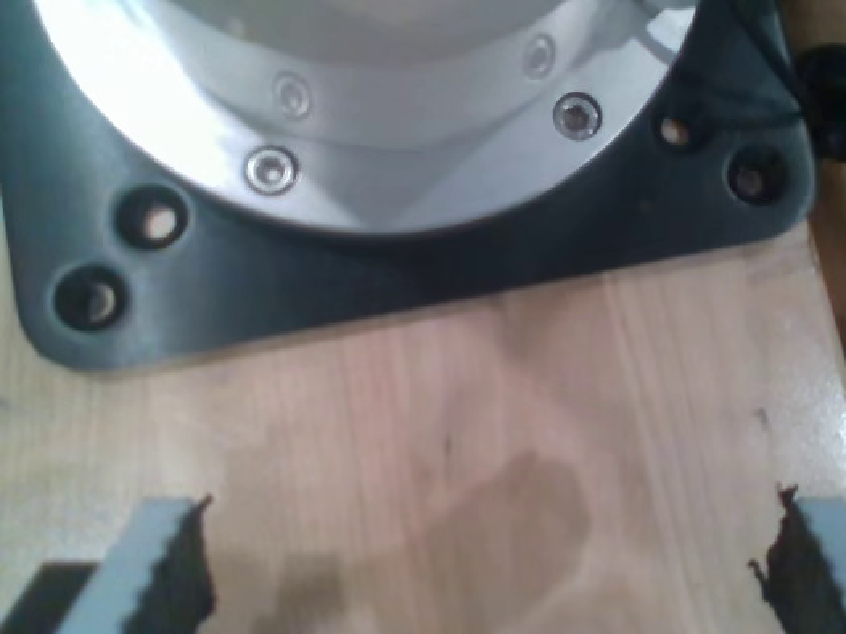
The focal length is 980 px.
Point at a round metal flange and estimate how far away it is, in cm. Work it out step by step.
Location: (435, 179)
Edges: (45, 27), (635, 116)
Size in the image = sqrt((635 - 45)**2 + (116 - 27)**2) = 597 px
Real size ~ 10.0 cm
Distance = focal length * real size / size in the image = 980 * 10.0 / 597 = 16.4 cm
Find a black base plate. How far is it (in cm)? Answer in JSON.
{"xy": [242, 279], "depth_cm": 17.6}
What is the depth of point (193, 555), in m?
0.121
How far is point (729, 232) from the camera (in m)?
0.188
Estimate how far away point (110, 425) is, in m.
0.175
